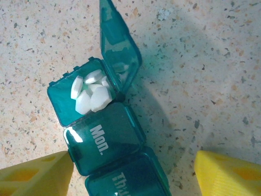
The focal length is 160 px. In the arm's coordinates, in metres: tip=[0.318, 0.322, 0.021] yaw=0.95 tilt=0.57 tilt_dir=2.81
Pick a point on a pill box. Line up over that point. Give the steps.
Pill box: pixel (104, 139)
Going straight down, the gripper lands at: (133, 158)
Offset right in the image ≈ -0.013 m
Offset up in the image ≈ 0.014 m
Image right, in the arm's axes = (cos(yaw), sin(yaw)) = (cos(0.95), sin(0.95)) = (0.582, 0.813)
Image up, in the arm's axes = (-sin(yaw), cos(yaw)) = (-0.813, 0.582)
Move = offset right × image right + offset up × image up = -0.013 × (0.582, 0.813) + 0.014 × (-0.813, 0.582) = (-0.019, -0.002) m
New position = tip + move = (0.318, 0.322) + (-0.019, -0.002) = (0.299, 0.320) m
Length of the move = √((-0.019)² + (-0.002)²) = 0.019 m
Lined up before moving (within 0.02 m)? 0.019 < 0.02, so yes
